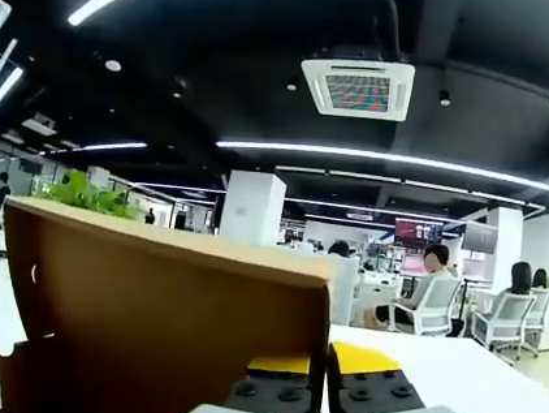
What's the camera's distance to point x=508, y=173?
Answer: Roughly 3.00m.
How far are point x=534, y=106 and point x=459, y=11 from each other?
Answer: Roughly 1.44m.
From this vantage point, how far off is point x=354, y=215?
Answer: Roughly 4.69m.
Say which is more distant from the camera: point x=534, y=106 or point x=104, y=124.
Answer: Point x=104, y=124.
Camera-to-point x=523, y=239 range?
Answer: Roughly 3.69m.
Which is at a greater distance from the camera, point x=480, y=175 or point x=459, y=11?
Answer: Point x=480, y=175.
